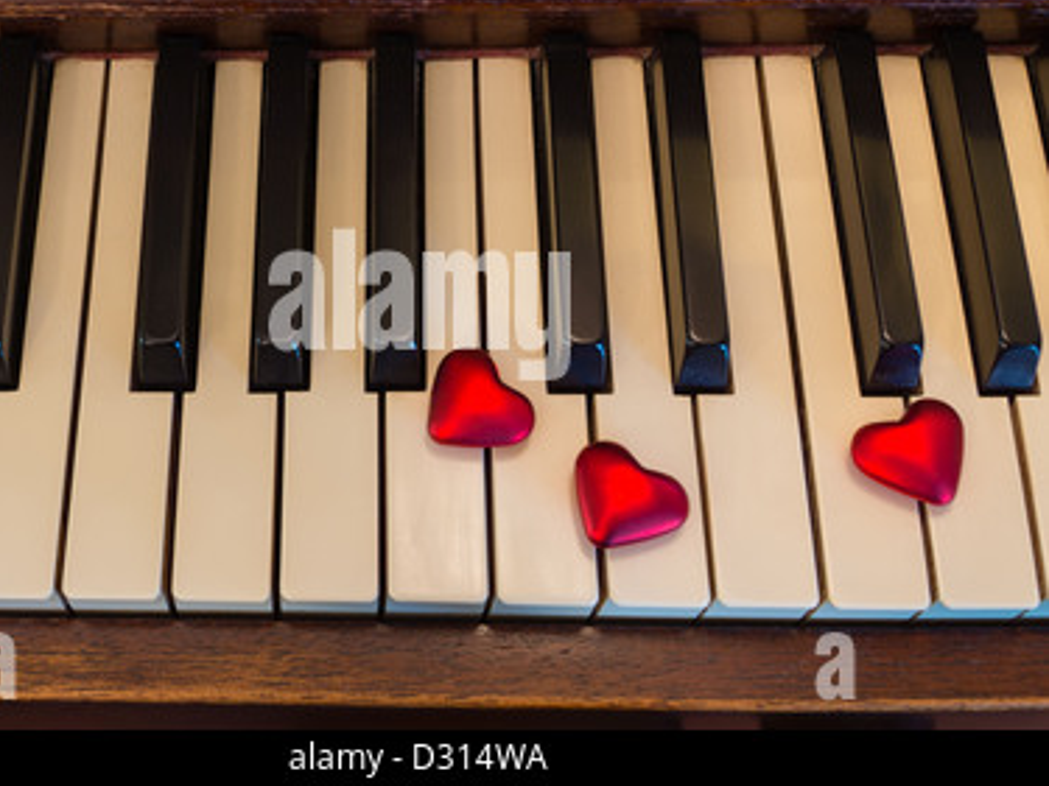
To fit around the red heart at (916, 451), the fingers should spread 1 in.
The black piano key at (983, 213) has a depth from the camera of 16 in.
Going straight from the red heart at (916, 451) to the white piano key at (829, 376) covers 1 in.
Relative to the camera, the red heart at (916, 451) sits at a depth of 15 in.
